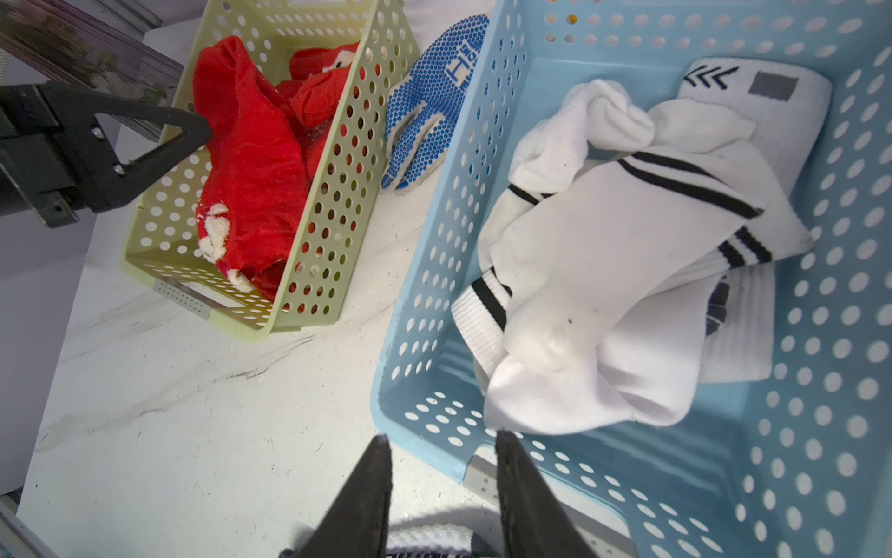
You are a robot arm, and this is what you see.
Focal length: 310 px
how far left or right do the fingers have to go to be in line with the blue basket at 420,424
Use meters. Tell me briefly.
Around 0.013 m left.
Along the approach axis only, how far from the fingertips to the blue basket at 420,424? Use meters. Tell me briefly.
Around 0.064 m to go.
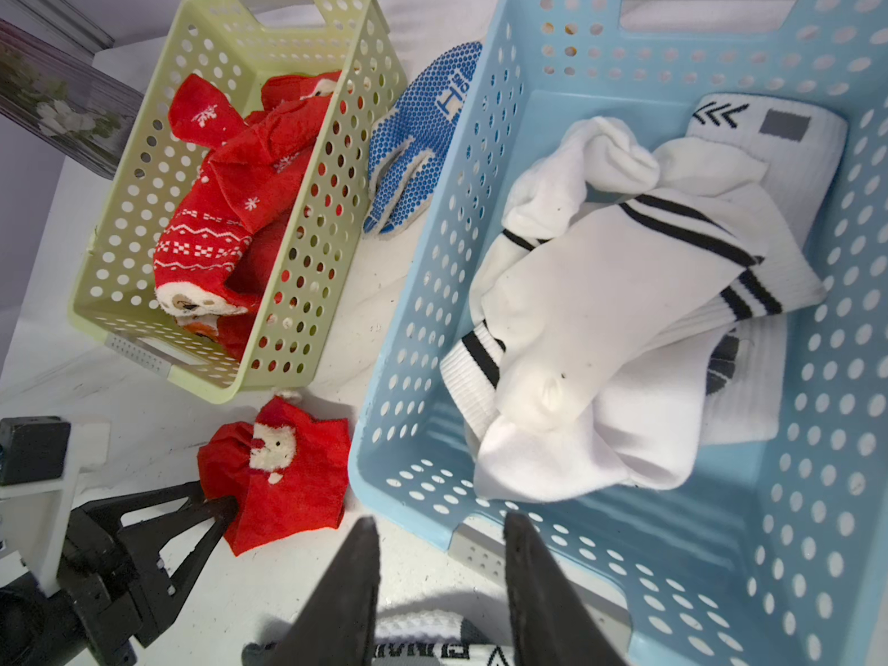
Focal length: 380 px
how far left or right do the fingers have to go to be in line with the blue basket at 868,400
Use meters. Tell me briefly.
Around 0.172 m right.
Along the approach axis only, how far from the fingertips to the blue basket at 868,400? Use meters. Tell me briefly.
Around 0.062 m to go.
